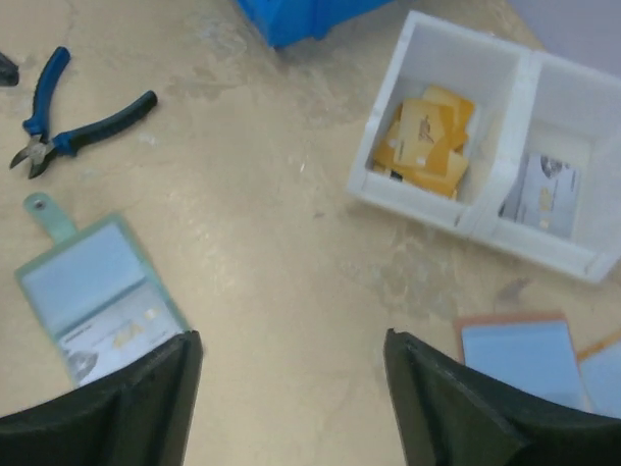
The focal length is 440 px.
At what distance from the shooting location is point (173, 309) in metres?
0.389

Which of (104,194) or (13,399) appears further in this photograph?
(104,194)

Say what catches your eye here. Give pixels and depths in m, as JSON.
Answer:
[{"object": "holder", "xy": [99, 299], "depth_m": 0.379}, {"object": "pale card", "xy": [119, 333], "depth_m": 0.367}]

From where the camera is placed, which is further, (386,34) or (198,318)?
(386,34)

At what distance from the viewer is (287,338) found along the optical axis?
392 millimetres

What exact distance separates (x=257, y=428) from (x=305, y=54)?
1.275ft

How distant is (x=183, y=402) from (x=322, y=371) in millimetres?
278

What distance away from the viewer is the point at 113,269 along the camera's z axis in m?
0.387

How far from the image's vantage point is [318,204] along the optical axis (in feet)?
1.435

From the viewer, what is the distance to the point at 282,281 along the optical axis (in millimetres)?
409

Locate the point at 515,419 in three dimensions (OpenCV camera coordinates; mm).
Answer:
(31, 28, 67)

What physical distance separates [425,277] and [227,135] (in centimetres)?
24.4

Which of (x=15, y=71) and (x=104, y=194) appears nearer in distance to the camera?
(x=15, y=71)

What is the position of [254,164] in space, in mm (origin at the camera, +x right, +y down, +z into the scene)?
(-57, -69, 448)

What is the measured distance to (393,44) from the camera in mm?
510

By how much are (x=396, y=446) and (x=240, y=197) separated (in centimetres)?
26.5

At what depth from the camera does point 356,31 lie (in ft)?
1.684

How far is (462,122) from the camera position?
0.471 m
